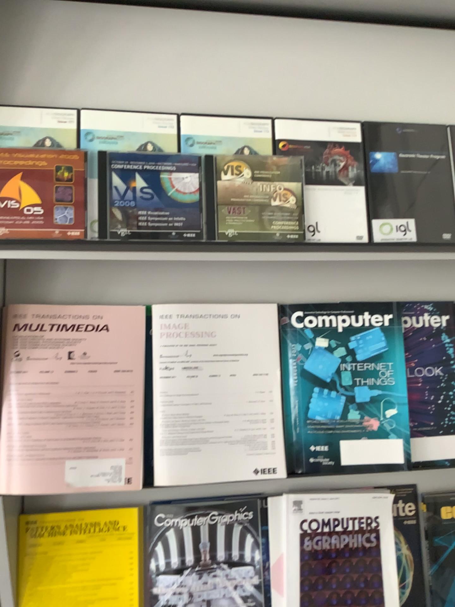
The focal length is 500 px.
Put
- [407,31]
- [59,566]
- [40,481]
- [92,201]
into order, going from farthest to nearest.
[59,566] > [407,31] > [40,481] > [92,201]

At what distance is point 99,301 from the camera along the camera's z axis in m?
0.82

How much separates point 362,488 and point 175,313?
51 cm

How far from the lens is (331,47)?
2.58 feet

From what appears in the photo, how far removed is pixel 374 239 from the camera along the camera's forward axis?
2.40 feet

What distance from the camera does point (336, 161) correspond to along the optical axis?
74cm

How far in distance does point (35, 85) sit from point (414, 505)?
98 centimetres

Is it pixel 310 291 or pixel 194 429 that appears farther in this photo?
pixel 310 291

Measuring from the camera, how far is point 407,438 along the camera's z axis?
834 millimetres

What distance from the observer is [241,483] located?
917 mm

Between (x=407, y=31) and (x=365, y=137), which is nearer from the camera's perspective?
(x=365, y=137)

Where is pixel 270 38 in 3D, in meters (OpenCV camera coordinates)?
(0.07, -0.40, 0.77)

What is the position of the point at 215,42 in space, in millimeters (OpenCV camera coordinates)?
(-16, -382, 756)

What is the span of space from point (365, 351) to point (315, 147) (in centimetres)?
34

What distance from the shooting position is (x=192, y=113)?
0.73 m

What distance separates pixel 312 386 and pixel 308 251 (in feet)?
0.76

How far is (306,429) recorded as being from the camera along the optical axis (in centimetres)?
82

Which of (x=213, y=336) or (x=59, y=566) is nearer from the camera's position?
(x=213, y=336)

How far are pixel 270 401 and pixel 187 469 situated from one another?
0.55ft

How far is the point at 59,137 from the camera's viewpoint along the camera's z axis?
2.23ft

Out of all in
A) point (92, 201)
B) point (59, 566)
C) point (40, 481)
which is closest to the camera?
point (92, 201)

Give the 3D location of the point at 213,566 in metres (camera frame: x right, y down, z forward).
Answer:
(-0.02, 0.48, 0.89)

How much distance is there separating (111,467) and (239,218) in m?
0.41
